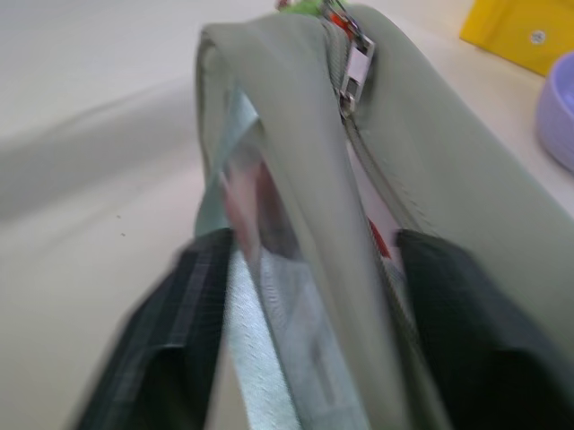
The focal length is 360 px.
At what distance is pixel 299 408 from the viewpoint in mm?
108

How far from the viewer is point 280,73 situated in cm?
9.5

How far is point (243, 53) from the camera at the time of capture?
10.1cm

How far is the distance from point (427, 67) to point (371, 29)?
0.02 metres

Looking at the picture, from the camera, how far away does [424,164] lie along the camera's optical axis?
4.32 inches

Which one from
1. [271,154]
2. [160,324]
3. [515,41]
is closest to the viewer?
[160,324]

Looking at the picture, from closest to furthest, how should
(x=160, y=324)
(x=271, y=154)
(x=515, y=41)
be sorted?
(x=160, y=324)
(x=271, y=154)
(x=515, y=41)

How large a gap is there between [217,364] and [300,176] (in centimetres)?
4.6

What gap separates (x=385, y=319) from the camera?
7.8cm

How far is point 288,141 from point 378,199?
0.04 meters

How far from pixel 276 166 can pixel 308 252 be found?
2.5 centimetres

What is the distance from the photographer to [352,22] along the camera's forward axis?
118mm

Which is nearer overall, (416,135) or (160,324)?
(160,324)

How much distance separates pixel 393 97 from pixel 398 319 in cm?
7.5

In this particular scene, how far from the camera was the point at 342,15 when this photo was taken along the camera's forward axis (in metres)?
0.12

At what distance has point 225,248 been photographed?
3.22 inches

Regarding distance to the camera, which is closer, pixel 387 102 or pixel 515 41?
pixel 387 102

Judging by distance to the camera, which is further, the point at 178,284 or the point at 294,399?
the point at 294,399

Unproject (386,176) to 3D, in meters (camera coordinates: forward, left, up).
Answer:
(0.112, -0.033, 0.012)

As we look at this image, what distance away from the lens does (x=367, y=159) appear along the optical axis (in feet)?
0.38

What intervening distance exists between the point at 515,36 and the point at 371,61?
0.33 metres

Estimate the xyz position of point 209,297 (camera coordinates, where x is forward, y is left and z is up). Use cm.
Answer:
(7.0, 1.5, -1.6)

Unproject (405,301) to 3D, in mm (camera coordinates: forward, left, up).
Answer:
(82, -29, -20)
